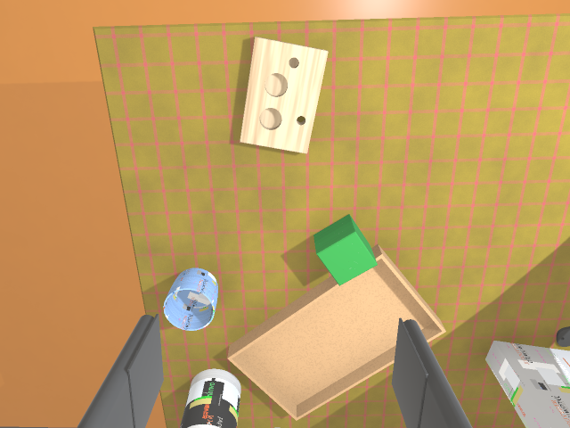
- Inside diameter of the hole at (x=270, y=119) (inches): 0.8 inches
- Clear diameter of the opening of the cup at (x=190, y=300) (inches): 1.9 inches
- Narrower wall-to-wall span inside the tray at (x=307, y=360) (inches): 4.7 inches
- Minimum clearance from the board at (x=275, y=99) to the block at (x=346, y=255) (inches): 3.2 inches
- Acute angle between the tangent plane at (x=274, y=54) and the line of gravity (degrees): 90 deg
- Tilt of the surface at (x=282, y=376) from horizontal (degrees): 0 deg
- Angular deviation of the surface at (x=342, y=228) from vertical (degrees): 0 deg
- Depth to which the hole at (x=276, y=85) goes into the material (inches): 0.3 inches
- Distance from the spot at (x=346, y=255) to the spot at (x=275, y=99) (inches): 6.4 inches
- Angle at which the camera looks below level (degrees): 66 deg
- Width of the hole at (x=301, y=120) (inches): 0.3 inches
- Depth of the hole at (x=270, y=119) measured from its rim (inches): 0.3 inches
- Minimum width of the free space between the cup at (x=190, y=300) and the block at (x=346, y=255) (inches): 4.6 inches
